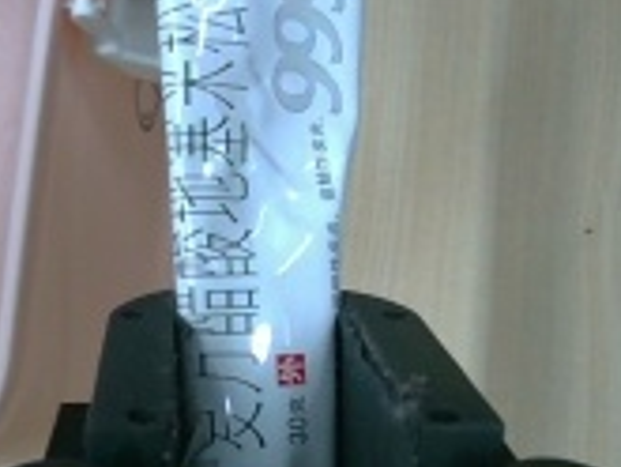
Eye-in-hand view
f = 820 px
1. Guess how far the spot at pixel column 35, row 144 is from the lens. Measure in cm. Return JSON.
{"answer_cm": 14.1}
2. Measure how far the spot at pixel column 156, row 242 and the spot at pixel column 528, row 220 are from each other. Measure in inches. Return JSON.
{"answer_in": 4.5}
